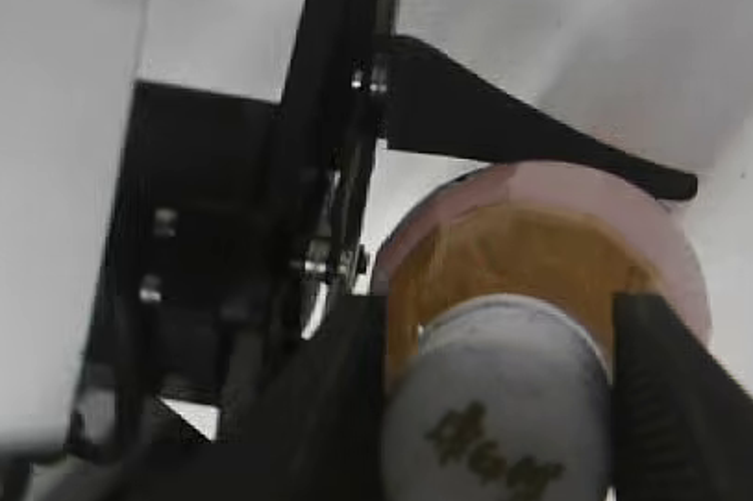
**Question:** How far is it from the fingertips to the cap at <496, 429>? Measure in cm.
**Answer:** 1.9

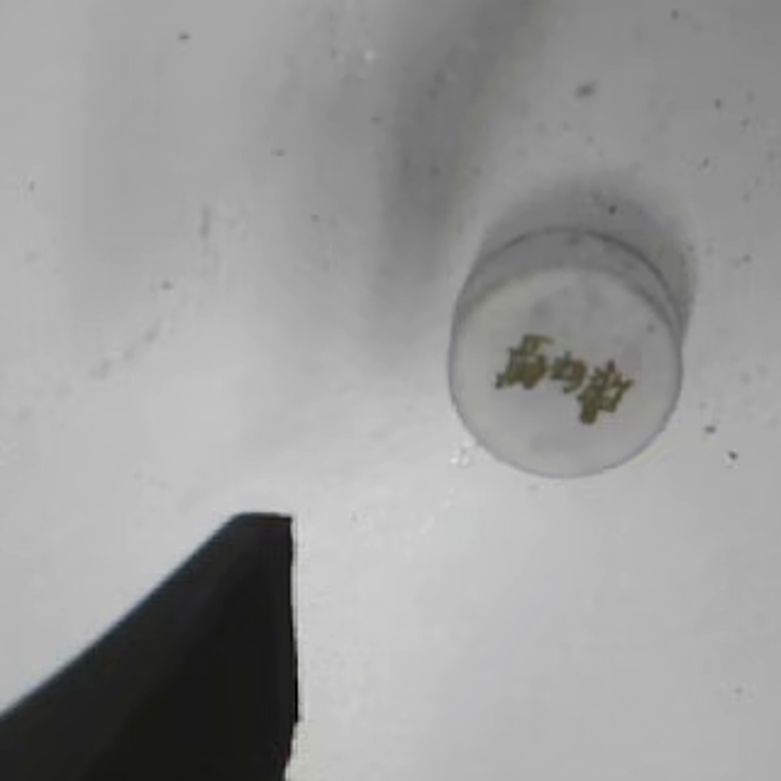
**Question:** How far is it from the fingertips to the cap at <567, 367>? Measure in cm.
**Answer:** 3.6

